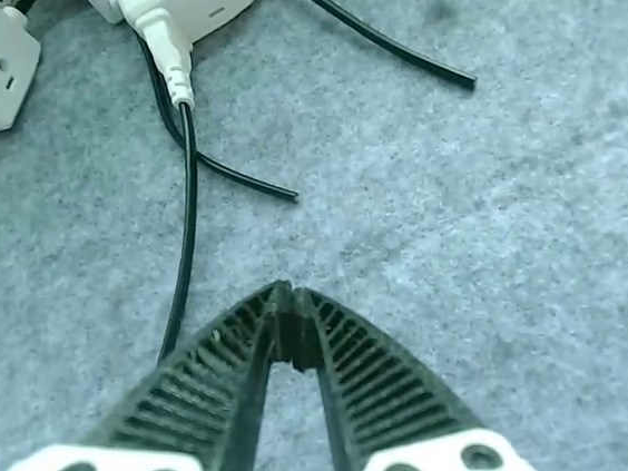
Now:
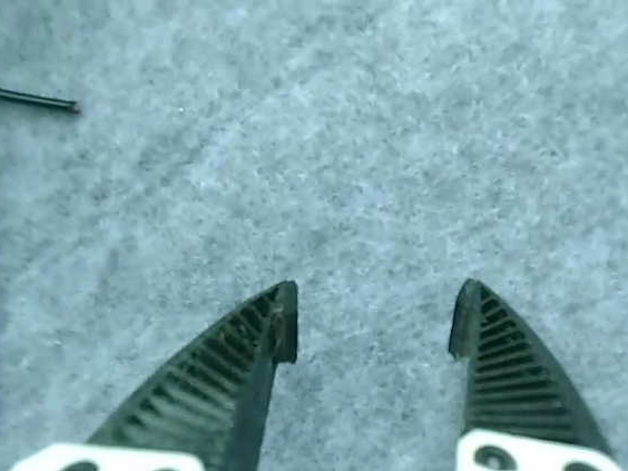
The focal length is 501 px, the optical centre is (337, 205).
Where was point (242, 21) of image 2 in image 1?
[453, 152]
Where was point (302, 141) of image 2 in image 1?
[498, 259]
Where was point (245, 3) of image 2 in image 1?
[458, 139]
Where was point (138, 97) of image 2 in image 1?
[352, 199]
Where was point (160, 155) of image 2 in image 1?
[362, 250]
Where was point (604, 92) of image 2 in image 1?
out of view
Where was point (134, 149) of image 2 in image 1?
[339, 241]
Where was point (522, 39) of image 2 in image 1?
out of view
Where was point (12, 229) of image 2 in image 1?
[216, 291]
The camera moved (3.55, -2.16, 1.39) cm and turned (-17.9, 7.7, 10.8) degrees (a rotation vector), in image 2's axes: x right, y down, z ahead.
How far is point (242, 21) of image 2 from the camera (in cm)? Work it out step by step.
Match in image 1: (453, 152)
Lens distortion: small
Without the rotation = (453, 152) rotated by (17.9, -7.7, -10.8) degrees = (363, -30)
Shift in x = 363 - 242 = 121 px
Pixels from centre = 363 - 337 = 26 px
Depth = (focal length · move right - pixels from centre · move ahead) / shift = (501 · 3.55 - 26 · 1.39) / 121 = (1778.55 - 36.14) / 121 = 1742.41 / 121 = 14.4 cm
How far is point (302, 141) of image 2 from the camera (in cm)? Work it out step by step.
Match in image 1: (498, 259)
Lens distortion: small
Without the rotation = (498, 259) rotated by (17.9, -7.7, -10.8) degrees = (422, 77)
Shift in x = 422 - 302 = 120 px
Pixels from centre = 422 - 337 = 85 px
Depth = (focal length · move right - pixels from centre · move ahead) / shift = (501 · 3.55 - 85 · 1.39) / 120 = (1778.55 - 118.15) / 120 = 1660.4 / 120 = 13.8 cm
